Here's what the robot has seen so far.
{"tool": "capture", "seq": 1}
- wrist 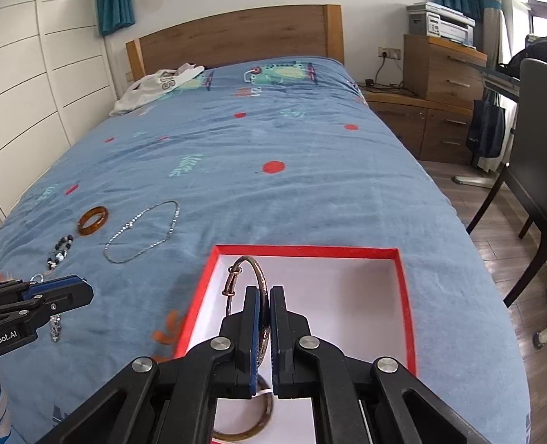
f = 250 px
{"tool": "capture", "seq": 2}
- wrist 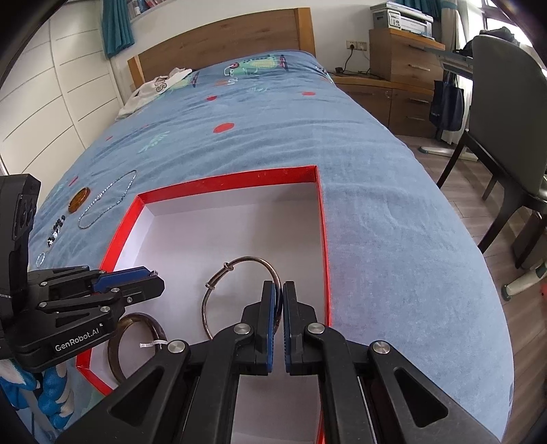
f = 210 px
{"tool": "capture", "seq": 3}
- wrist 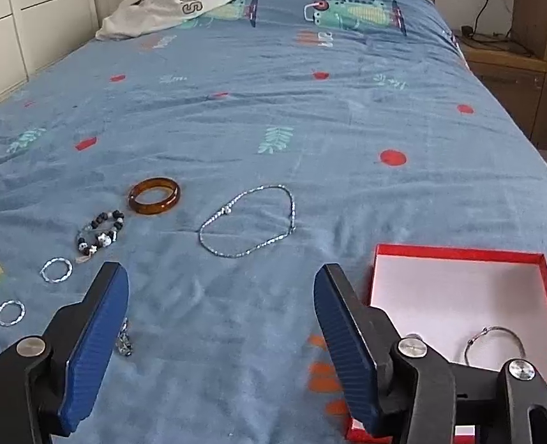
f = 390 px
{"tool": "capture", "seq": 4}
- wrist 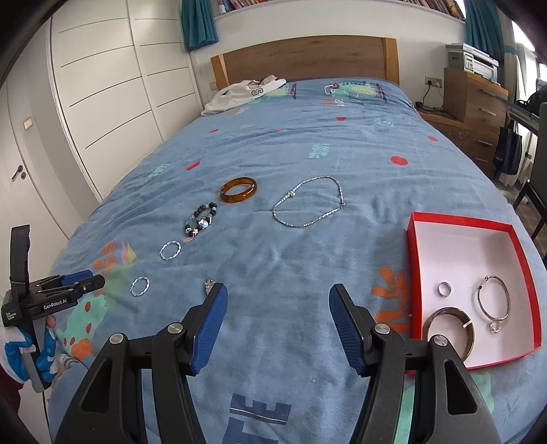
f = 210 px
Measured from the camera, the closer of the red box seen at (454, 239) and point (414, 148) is the red box seen at (454, 239).
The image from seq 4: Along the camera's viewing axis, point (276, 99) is one hundred thirteen centimetres out.
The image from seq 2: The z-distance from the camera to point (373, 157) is twenty-five centimetres.
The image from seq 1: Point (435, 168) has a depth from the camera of one hundred thirty-eight centimetres.
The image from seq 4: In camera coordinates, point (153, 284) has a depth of twenty-nine centimetres.
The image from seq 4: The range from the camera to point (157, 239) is thirty-five centimetres.
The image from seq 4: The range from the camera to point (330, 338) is nineteen centimetres.
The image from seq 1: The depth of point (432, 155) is one hundred forty-two centimetres.
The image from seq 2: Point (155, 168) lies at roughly thirty-two centimetres from the camera.
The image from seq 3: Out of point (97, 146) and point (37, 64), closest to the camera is point (97, 146).
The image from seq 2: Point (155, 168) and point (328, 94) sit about fifty-one centimetres from each other.
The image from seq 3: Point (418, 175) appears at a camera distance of fifty-seven centimetres.
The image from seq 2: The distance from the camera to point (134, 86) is one hundred twenty-eight centimetres.
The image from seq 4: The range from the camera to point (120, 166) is one hundred two centimetres.
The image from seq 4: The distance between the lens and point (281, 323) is twenty-one centimetres.
